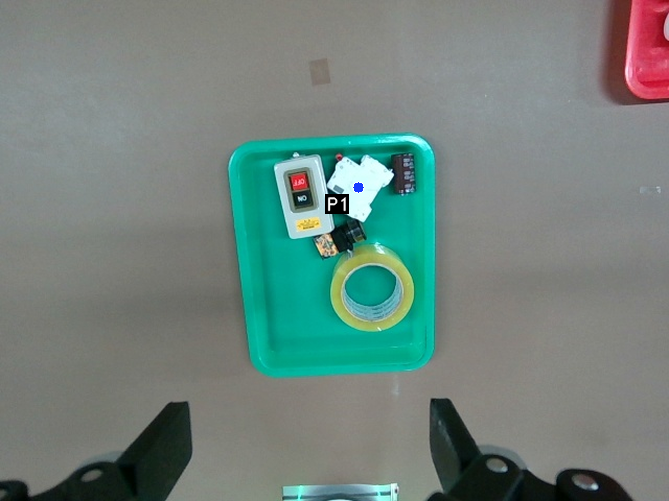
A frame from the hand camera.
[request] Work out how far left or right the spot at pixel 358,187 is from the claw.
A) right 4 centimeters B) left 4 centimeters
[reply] A) right 4 centimeters
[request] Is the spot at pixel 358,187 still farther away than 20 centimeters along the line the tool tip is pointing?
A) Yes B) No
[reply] A) Yes
